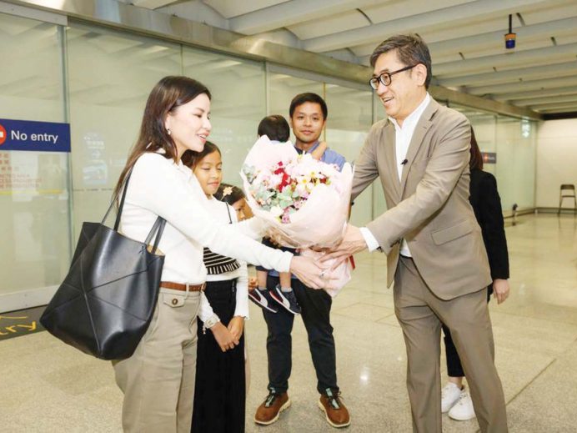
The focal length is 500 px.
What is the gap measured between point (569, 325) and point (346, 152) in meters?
5.41

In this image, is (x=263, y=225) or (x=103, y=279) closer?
(x=103, y=279)

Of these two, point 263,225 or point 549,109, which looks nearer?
point 263,225

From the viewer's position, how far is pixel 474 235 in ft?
6.69

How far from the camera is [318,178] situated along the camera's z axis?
66.5 inches

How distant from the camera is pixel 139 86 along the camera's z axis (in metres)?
5.95

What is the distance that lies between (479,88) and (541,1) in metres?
6.65

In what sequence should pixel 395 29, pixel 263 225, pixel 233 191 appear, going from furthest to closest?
1. pixel 395 29
2. pixel 233 191
3. pixel 263 225

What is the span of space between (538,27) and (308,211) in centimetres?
670

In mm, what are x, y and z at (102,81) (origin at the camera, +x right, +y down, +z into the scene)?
(-2104, -1525, 5617)

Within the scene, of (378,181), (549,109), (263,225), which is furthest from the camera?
(549,109)

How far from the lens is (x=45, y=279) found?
5407 mm

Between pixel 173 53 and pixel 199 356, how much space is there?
5.06m

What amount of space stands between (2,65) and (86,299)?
443 cm

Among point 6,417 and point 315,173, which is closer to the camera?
point 315,173

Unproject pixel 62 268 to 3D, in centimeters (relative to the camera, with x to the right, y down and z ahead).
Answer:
(-250, 57, 551)

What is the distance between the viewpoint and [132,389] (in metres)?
1.54

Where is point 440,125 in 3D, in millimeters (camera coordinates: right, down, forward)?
(601, -359, 1964)

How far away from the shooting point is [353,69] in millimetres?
8522

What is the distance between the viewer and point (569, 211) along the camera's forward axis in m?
16.4

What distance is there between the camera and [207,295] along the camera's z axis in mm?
2116

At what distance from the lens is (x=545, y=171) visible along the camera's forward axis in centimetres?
1681

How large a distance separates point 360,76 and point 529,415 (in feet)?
22.8
